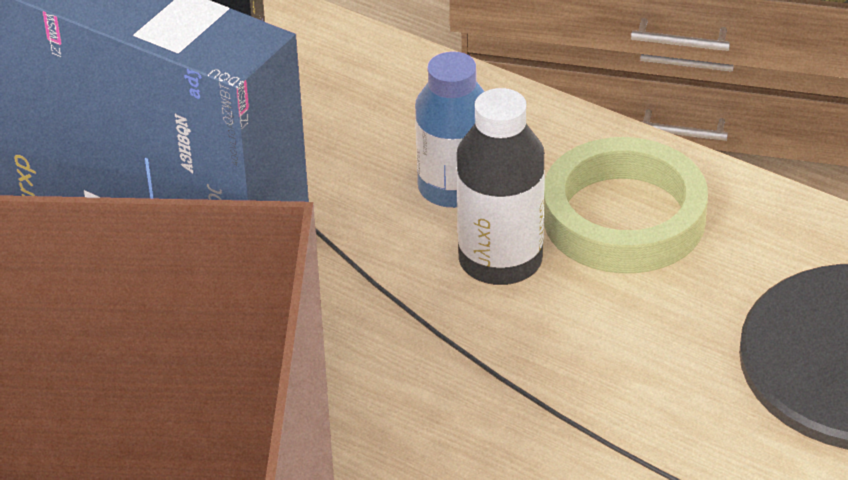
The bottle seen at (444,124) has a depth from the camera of 1.40 m.
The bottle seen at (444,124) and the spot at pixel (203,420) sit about 0.28 m from each other.
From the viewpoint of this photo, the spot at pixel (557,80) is 2.86 m away.
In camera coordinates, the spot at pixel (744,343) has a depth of 1.33 m.
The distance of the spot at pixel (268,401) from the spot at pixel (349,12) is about 0.46 m.
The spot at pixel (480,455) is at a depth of 1.28 m.
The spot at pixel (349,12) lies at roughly 1.60 m from the camera.
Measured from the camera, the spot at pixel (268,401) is 1.21 m away.
